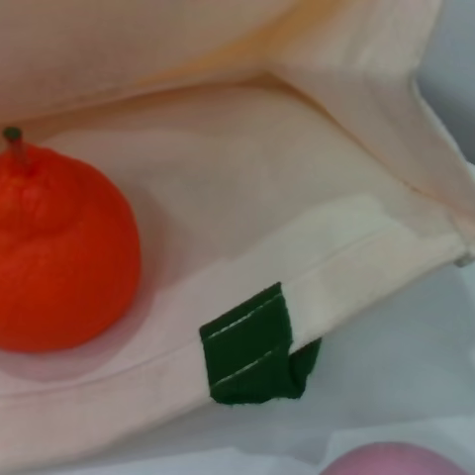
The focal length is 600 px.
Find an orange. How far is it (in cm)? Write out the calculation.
Location: (36, 256)
Edge pixels: (44, 148), (44, 351)
Size in the image = 351 - 148 = 203 px
Real size ≈ 8.6 cm
Distance from the camera = focal length · real size / size in the image = 600 · 8.6 / 203 = 25.4 cm
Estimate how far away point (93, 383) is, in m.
0.260
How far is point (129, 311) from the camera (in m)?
0.279
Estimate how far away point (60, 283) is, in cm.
24.6
